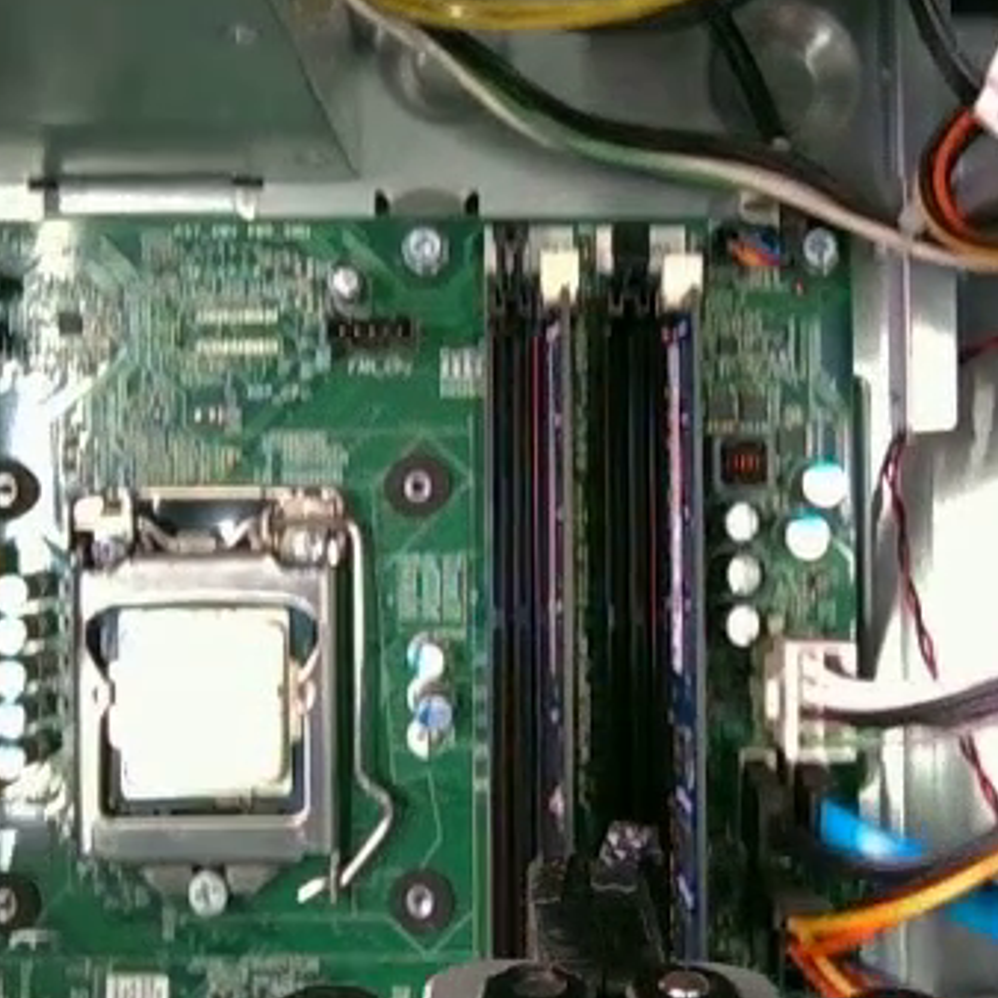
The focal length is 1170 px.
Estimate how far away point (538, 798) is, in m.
0.208
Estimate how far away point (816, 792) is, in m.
0.194
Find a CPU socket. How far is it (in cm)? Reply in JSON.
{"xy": [208, 600], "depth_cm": 20.8}
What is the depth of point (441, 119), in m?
0.226
